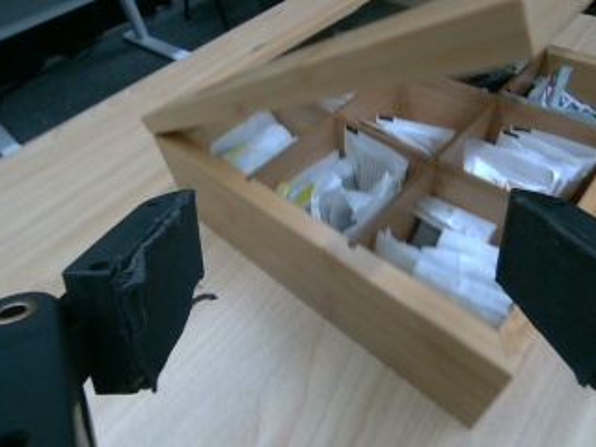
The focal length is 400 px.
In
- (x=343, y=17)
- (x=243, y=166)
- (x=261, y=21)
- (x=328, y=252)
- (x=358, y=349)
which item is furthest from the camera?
(x=261, y=21)

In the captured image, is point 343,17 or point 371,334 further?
point 343,17

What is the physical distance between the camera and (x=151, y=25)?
2.12m

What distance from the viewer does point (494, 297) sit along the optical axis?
15.6cm

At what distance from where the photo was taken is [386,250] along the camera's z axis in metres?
0.18

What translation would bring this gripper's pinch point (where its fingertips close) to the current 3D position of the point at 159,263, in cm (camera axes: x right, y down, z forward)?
(-4.5, 0.1, -2.9)

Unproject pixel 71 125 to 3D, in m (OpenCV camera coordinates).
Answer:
(-0.220, -0.096, 0.405)

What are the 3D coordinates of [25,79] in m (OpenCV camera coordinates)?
(-1.238, -0.658, 1.897)

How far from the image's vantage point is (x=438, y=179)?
0.689ft

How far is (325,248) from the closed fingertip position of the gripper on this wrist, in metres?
0.07

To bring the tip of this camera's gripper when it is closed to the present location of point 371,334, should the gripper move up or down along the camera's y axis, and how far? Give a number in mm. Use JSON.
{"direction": "down", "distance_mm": 50}

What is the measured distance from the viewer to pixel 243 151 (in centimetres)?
27.1

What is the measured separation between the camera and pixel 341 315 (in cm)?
21.7

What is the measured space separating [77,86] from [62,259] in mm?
1822

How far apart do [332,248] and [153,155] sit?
23.9 centimetres

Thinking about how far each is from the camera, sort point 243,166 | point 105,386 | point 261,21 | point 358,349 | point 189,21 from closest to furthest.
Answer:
point 105,386, point 358,349, point 243,166, point 261,21, point 189,21

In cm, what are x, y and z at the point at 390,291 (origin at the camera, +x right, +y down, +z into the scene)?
(3.8, 2.8, 16.1)

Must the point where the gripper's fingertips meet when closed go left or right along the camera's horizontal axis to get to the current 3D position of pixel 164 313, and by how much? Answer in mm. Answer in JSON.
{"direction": "left", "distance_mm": 45}

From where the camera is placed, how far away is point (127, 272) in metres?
0.07

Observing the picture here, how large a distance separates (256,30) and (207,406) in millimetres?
435

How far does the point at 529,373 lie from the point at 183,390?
7.27 inches

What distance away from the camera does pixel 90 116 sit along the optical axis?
413 millimetres

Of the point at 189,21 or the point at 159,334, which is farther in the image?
the point at 189,21

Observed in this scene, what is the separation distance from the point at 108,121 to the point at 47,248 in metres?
0.15

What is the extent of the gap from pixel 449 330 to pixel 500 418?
0.08 m

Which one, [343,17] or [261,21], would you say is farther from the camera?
[261,21]

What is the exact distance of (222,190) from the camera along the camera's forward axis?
226mm
